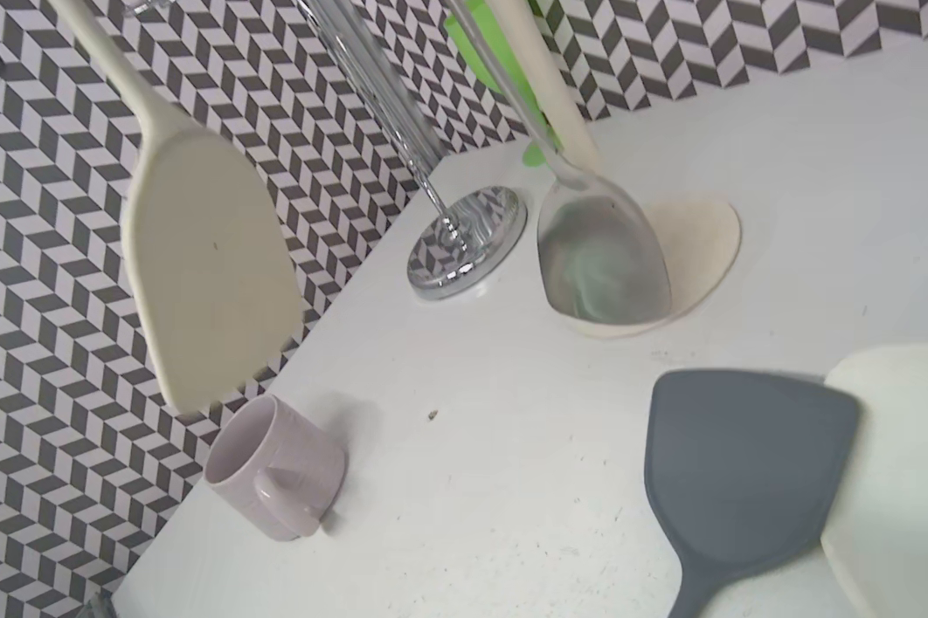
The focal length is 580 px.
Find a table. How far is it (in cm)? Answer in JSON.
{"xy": [418, 552], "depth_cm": 40.8}
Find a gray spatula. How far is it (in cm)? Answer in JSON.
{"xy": [751, 452], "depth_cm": 27.9}
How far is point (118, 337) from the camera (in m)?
0.69
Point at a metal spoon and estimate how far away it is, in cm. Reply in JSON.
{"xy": [596, 253], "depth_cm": 38.6}
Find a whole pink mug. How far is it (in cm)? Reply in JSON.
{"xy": [279, 476], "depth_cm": 47.7}
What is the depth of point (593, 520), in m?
0.34
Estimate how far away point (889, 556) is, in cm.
23.7
